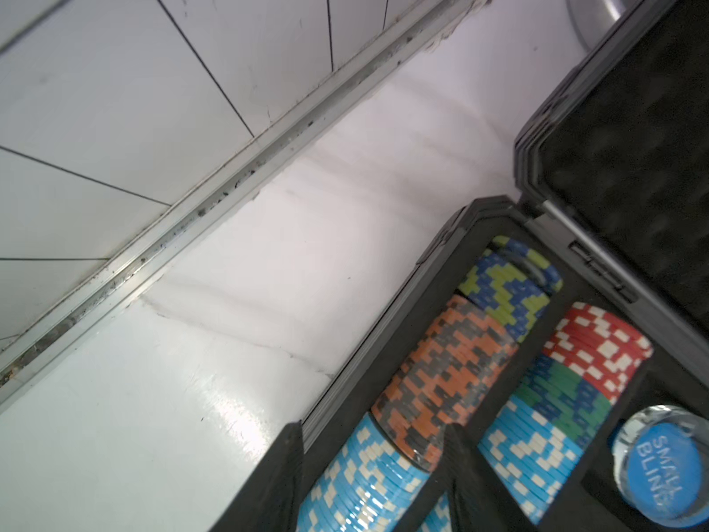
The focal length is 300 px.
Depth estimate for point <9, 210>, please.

14.6 centimeters

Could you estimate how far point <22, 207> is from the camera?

14.8 centimeters

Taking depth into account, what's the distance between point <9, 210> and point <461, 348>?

22.1 centimeters

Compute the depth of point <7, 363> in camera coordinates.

18.2 centimeters

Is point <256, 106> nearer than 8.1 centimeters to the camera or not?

Nope

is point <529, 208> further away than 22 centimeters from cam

Nope

